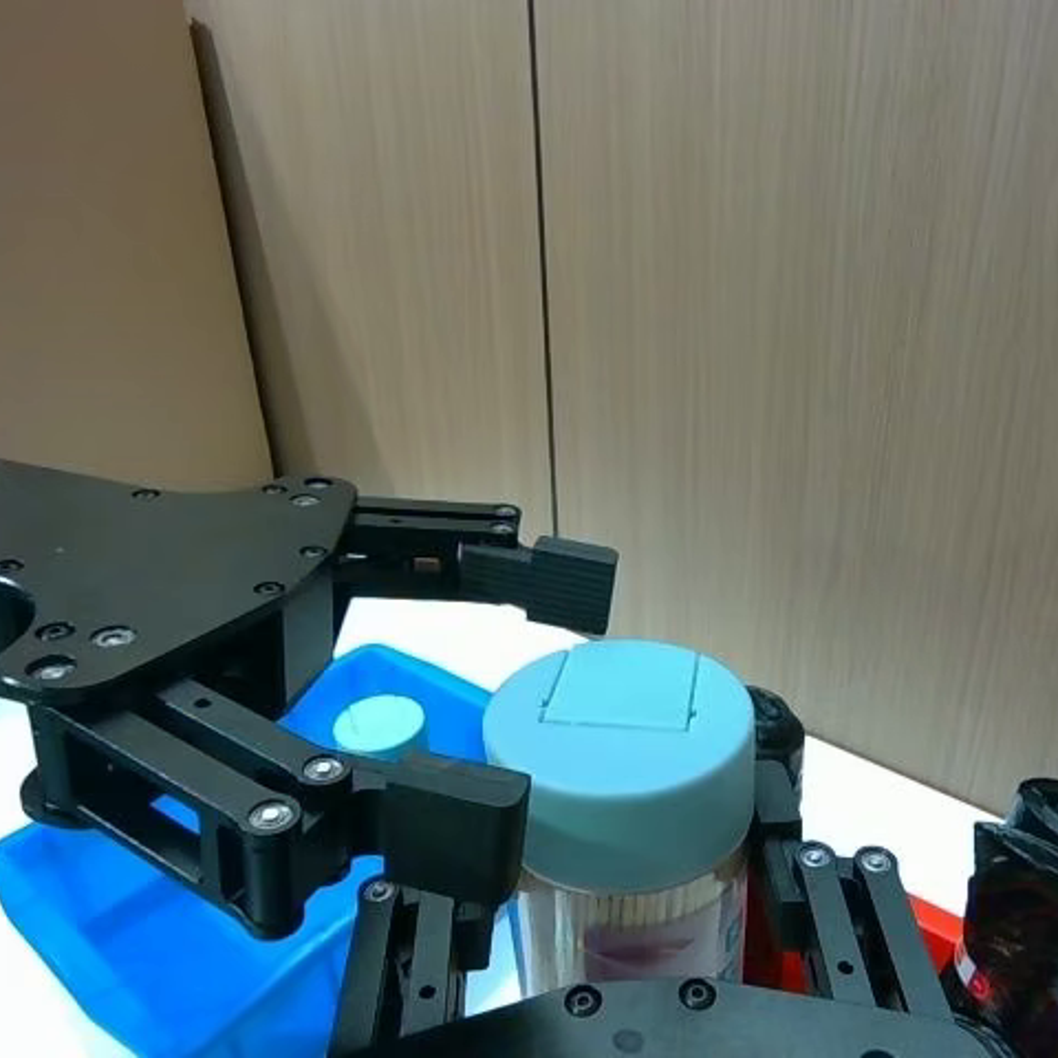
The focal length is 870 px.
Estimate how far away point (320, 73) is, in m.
0.696
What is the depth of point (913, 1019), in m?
0.105
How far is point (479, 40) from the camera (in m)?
0.584
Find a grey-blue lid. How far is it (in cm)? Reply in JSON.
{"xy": [629, 732], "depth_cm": 13.8}
